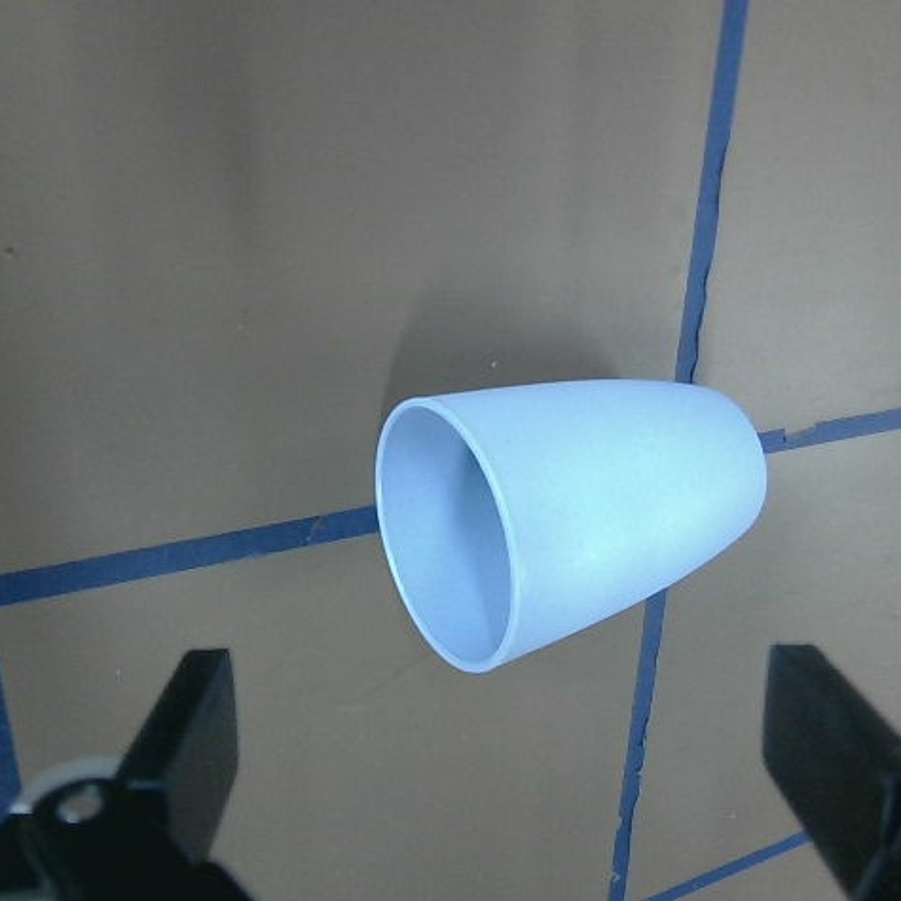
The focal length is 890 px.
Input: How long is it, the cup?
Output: 4.6 inches.
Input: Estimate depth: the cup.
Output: 8.7 inches.
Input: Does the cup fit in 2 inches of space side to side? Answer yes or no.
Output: No.
